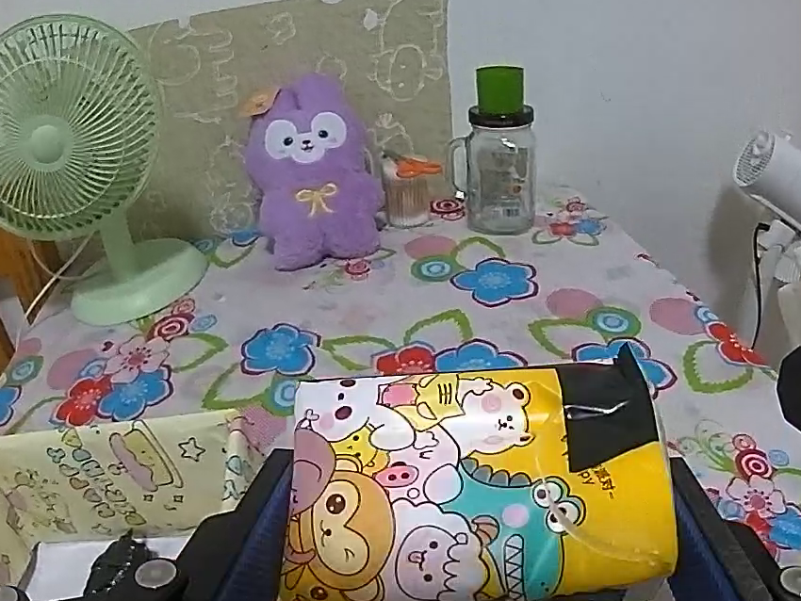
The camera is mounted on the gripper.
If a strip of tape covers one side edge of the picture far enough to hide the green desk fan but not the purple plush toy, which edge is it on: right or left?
left
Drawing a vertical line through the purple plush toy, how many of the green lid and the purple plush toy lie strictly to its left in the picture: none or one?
none
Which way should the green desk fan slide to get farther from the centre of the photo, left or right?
left
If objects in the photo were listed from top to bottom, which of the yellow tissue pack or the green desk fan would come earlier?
the green desk fan
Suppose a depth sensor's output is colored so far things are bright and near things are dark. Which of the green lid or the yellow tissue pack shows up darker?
the yellow tissue pack
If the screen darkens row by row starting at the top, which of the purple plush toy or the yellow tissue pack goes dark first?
the purple plush toy
